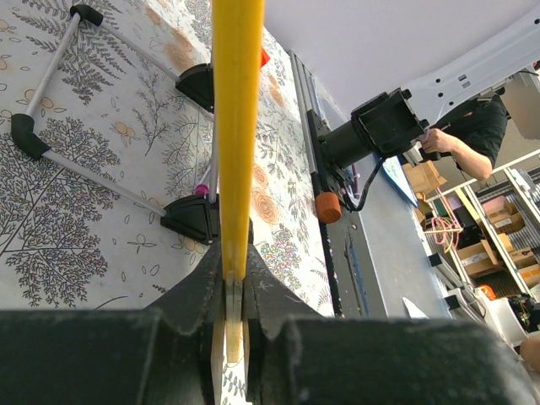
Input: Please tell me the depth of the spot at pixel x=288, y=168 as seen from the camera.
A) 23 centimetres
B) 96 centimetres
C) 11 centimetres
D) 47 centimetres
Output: D) 47 centimetres
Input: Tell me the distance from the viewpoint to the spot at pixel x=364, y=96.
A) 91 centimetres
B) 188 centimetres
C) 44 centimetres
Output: A) 91 centimetres
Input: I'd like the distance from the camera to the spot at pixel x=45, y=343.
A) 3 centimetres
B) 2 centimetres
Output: A) 3 centimetres
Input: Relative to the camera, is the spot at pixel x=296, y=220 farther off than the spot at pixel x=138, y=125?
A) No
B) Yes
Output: B) Yes
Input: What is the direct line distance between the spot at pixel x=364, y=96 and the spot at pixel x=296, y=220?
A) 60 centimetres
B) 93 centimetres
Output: A) 60 centimetres
